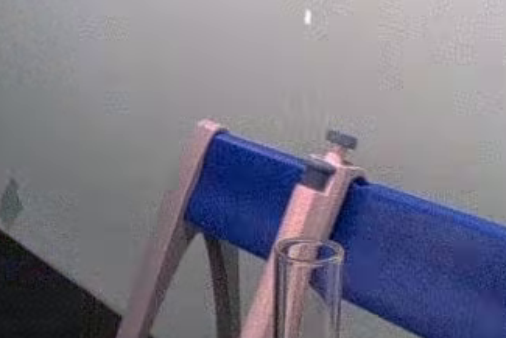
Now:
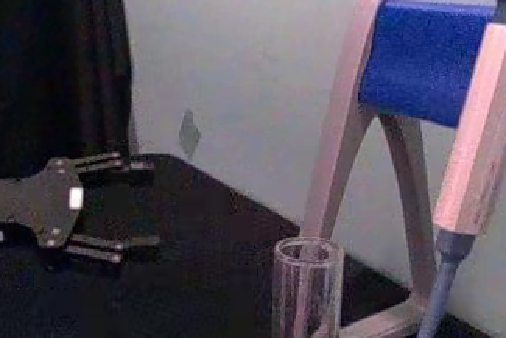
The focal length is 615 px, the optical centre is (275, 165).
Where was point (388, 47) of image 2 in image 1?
[215, 175]
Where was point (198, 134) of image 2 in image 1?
[20, 205]
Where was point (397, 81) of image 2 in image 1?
[221, 208]
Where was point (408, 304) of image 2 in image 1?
out of view
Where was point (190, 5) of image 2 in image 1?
[29, 78]
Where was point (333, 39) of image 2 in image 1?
[169, 141]
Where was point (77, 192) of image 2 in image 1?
out of view
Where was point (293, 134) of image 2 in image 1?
[120, 222]
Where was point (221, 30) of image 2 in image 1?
[59, 109]
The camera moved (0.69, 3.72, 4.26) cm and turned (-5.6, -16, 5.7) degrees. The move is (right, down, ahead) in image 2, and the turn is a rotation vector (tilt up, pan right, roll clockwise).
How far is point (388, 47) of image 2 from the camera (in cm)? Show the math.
Match in image 1: (215, 175)
Lens distortion: small
With the camera's turn undone = (215, 175) rotated by (5.6, 16, -5.7) degrees = (386, 112)
Disparity in y = 112 - 47 = 65 px
Pixels from centre = 112 - 165 = -53 px
Depth = (focal length · move down - pixels from centre · move ahead) / disparity = (615 · 3.72 - (-53) · 4.26) / 65 = (2287.8 - (-225.78)) / 65 = 2513.58 / 65 = 38.7 cm
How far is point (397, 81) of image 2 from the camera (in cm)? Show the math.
Match in image 1: (221, 208)
Lens distortion: small
With the camera's turn undone = (221, 208) rotated by (5.6, 16, -5.7) degrees = (396, 144)
Disparity in y = 144 - 81 = 63 px
Pixels from centre = 144 - 165 = -21 px
Depth = (focal length · move down - pixels from centre · move ahead) / disparity = (615 · 3.72 - (-21) · 4.26) / 63 = (2287.8 - (-89.46)) / 63 = 2377.26 / 63 = 37.7 cm
